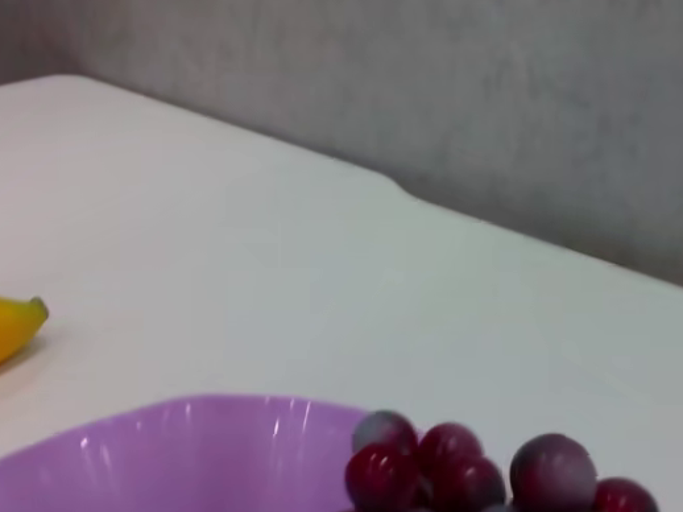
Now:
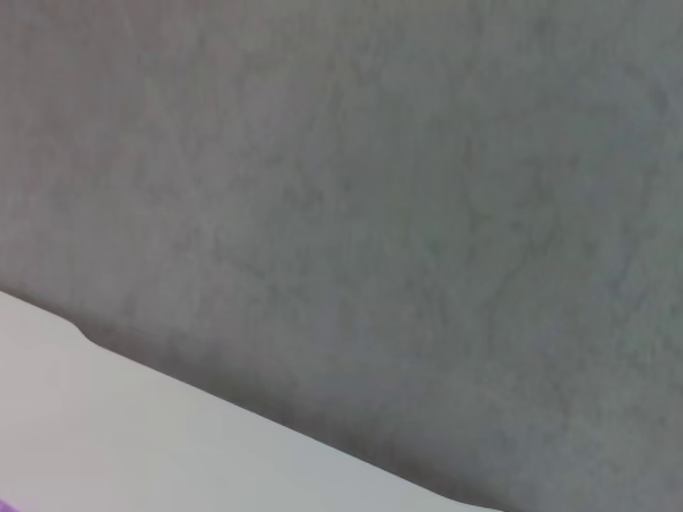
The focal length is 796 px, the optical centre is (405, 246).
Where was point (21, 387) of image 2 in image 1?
[371, 261]
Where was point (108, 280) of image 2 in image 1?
[416, 128]
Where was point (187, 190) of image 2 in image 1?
[490, 18]
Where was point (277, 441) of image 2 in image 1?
[637, 292]
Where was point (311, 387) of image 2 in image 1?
[660, 225]
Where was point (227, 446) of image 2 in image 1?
[589, 306]
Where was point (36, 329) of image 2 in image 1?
[358, 189]
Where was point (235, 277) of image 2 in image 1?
[557, 112]
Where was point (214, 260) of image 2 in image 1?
[530, 95]
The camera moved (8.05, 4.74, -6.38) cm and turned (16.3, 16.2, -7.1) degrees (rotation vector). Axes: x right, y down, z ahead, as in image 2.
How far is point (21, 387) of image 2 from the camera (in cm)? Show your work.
In image 1: (371, 261)
Lens distortion: small
With the camera's turn undone = (371, 261) rotated by (-16.3, -16.2, 7.1) degrees = (111, 484)
Disparity in y = 484 - 387 = 97 px
Pixels from centre = 484 - 246 = 238 px
Depth = (focal length * move down - pixels from centre * move ahead) / disparity = (796 * 4.74 - 238 * (-6.38)) / 97 = (3773.04 - (-1518.44)) / 97 = 5291.48 / 97 = 54.6 cm
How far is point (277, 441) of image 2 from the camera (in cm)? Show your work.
In image 1: (637, 292)
Lens distortion: small
With the camera's turn undone = (637, 292) rotated by (-16.3, -16.2, 7.1) degrees = (390, 539)
Disparity in x = 390 - 277 = 113 px
Pixels from centre = 390 - 405 = -15 px
Depth = (focal length * move right - pixels from centre * move ahead) / disparity = (796 * 8.05 - (-15) * (-6.38)) / 113 = (6407.8 - 95.7) / 113 = 6312.1 / 113 = 55.9 cm
